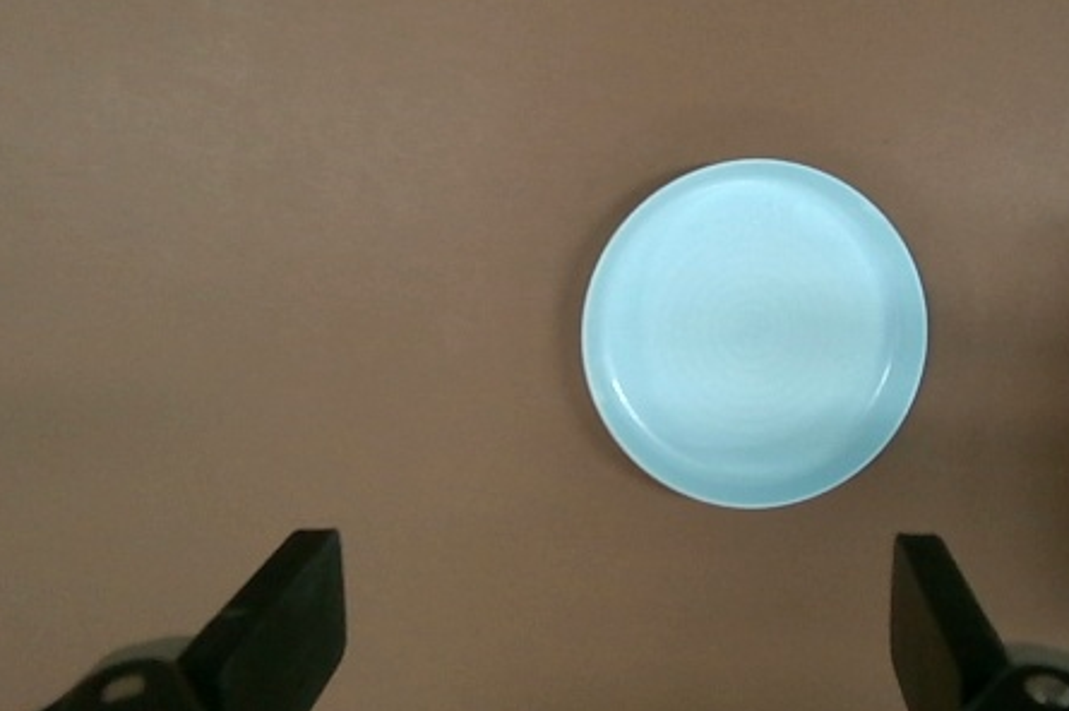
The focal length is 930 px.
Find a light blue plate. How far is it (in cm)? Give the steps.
Location: (755, 320)
Opposite edges: (677, 488), (832, 178)
Apparent size = √((832 − 677)² + (488 − 178)²) = 347 px
Real size ≈ 18.5 cm
Depth = focal length × real size / apparent size = 930 × 18.5 / 347 = 49.6 cm
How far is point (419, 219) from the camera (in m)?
0.49
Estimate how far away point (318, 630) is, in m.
0.14
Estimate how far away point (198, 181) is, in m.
0.48
